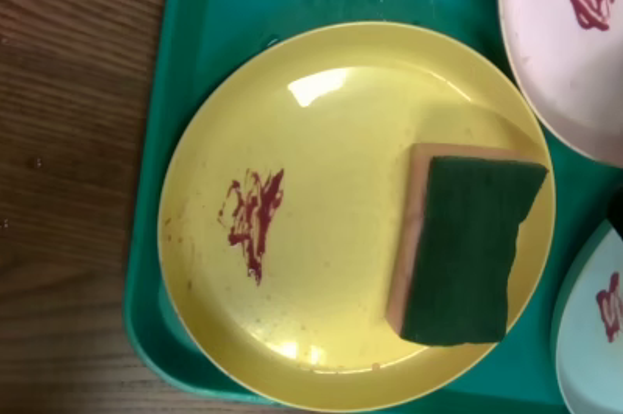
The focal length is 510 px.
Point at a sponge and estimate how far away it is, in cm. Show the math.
Location: (474, 185)
Opposite edges: (401, 237), (515, 255)
Apparent size = sqrt((515 - 401)**2 + (255 - 237)**2) = 115 px
Real size ~ 5.3 cm
Distance from the camera = focal length * real size / apparent size = 510 * 5.3 / 115 = 23.5 cm
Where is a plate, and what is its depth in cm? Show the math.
Location: (301, 134)
Opposite edges: (284, 401), (406, 25)
Apparent size = sqrt((406 - 284)**2 + (401 - 25)**2) = 395 px
Real size ~ 18.4 cm
Distance from the camera = focal length * real size / apparent size = 510 * 18.4 / 395 = 23.8 cm
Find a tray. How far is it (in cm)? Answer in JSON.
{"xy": [221, 27], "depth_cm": 21.1}
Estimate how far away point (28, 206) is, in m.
0.23
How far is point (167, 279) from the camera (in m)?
0.23
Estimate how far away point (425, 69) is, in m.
0.23
